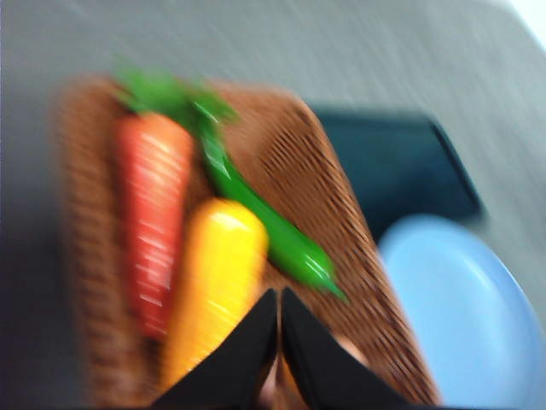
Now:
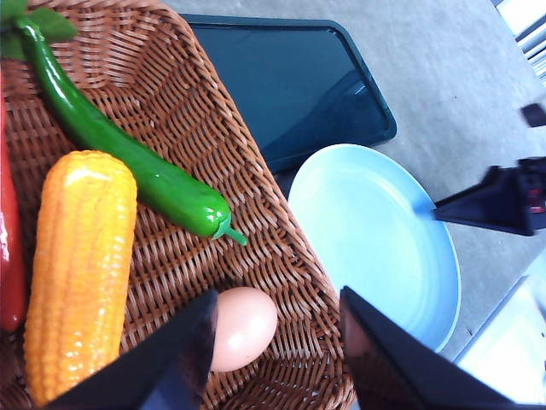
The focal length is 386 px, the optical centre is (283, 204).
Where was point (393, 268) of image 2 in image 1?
[478, 351]
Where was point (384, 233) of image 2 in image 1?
[469, 314]
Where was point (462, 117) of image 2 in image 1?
out of view
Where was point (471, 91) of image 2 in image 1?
out of view
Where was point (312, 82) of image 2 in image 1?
[404, 163]
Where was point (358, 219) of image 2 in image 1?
[443, 295]
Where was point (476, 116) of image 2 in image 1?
out of view
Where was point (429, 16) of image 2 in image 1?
[518, 112]
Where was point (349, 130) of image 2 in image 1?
[437, 209]
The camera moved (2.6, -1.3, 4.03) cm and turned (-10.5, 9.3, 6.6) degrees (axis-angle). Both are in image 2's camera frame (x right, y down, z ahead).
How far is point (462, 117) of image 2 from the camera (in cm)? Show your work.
Match in image 1: out of view, so can't triangulate
Estimated depth ~ 58.4 cm
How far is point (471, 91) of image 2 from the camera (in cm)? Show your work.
Match in image 1: out of view, so can't triangulate
Estimated depth ~ 63.3 cm
